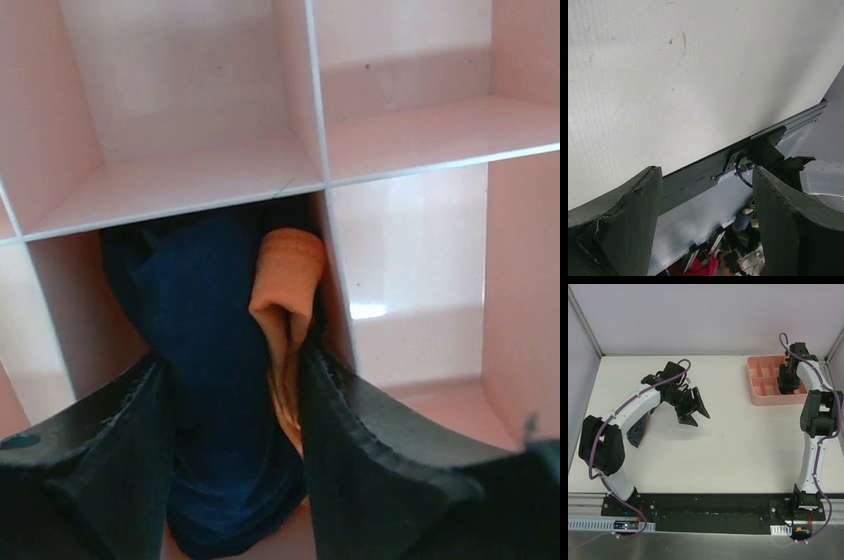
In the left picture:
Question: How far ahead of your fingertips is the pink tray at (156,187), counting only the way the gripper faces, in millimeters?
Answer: 9

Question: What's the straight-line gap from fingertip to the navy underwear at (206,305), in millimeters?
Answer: 44

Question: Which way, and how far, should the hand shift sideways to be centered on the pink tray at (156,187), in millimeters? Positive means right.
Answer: -18

